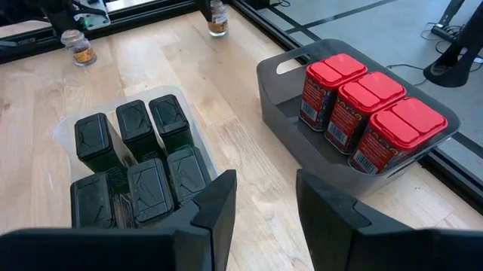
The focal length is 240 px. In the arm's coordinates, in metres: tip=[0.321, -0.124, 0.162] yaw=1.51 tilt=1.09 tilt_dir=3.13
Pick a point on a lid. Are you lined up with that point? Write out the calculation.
Lid: pixel (408, 123)
Going straight down, the gripper lands at: (268, 270)
Offset right in the picture: about 0.144 m
Offset up in the picture: about 0.108 m
Picture right, in the arm's axes = (cos(yaw), sin(yaw)) = (cos(1.51), sin(1.51)) = (0.061, 0.998)
Picture up, in the arm's axes = (-sin(yaw), cos(yaw)) = (-0.998, 0.061)
Move = offset right * picture right + offset up * picture up = 0.144 * (0.061, 0.998) + 0.108 * (-0.998, 0.061) = (-0.099, 0.150) m
Goal = tip + move = (0.321, -0.124) + (-0.099, 0.150) = (0.222, 0.026) m
Distance to move = sqrt((-0.099)^2 + 0.150^2) = 0.180 m
Lined up (within 0.02 m)? 0.180 >= 0.02, so no
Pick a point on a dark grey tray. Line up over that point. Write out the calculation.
Dark grey tray: pixel (314, 151)
Going straight down, the gripper lands at: (268, 270)
Offset right in the picture: about 0.054 m
Offset up in the picture: about 0.097 m
Picture right, in the arm's axes = (cos(yaw), sin(yaw)) = (cos(1.51), sin(1.51)) = (0.061, 0.998)
Picture up, in the arm's axes = (-sin(yaw), cos(yaw)) = (-0.998, 0.061)
Move = offset right * picture right + offset up * picture up = 0.054 * (0.061, 0.998) + 0.097 * (-0.998, 0.061) = (-0.094, 0.060) m
Goal = tip + move = (0.321, -0.124) + (-0.094, 0.060) = (0.227, -0.064) m
Distance to move = sqrt((-0.094)^2 + 0.060^2) = 0.112 m
Lined up already (within 0.02 m)? 0.112 >= 0.02, so no
